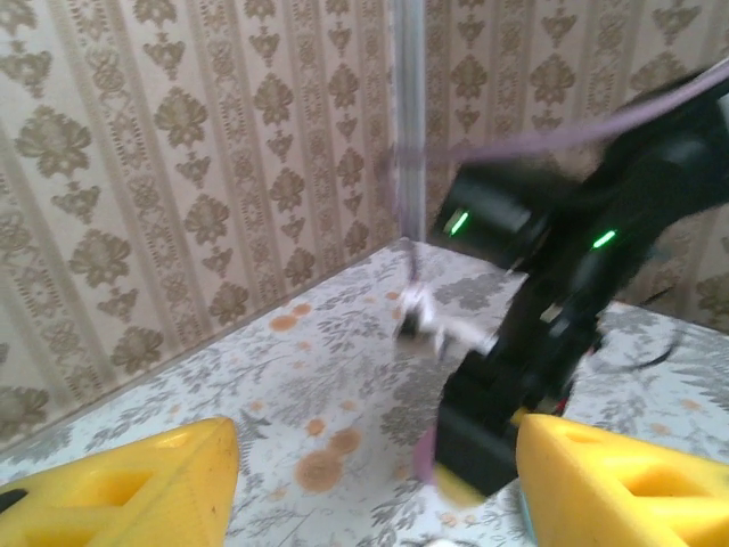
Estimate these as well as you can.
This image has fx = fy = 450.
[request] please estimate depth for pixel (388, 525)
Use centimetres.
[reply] approximately 38.1 cm
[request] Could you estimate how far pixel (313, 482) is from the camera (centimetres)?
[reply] approximately 42.3 cm
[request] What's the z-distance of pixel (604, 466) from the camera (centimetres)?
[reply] approximately 6.9 cm
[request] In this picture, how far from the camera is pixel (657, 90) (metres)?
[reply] approximately 0.253 m
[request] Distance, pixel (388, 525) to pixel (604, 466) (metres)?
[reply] approximately 0.365 m
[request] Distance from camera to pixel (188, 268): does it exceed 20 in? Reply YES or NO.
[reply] YES
